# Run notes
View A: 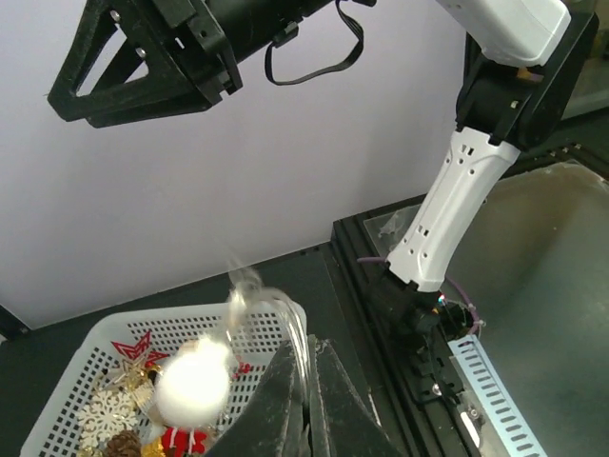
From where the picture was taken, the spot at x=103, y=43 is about 21 centimetres away.
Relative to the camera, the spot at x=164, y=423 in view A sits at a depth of 53 centimetres.
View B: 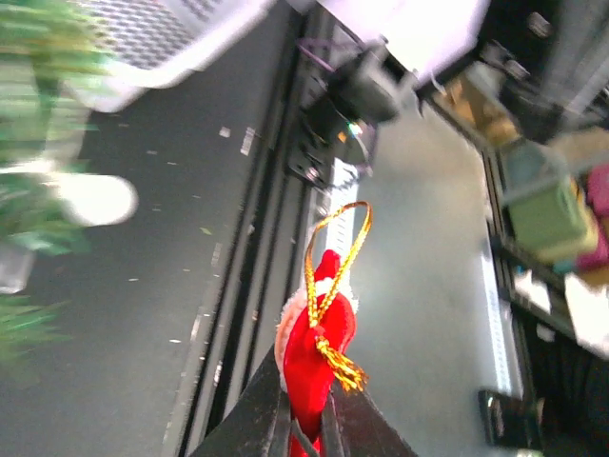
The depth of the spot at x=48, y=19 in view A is 49 centimetres.
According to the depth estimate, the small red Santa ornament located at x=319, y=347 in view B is 6 centimetres from the camera.
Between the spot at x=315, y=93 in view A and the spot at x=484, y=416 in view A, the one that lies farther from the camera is the spot at x=315, y=93 in view A.
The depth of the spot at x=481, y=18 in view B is 20 centimetres.
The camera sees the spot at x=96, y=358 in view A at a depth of 57 centimetres.
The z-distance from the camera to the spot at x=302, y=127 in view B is 51 centimetres.
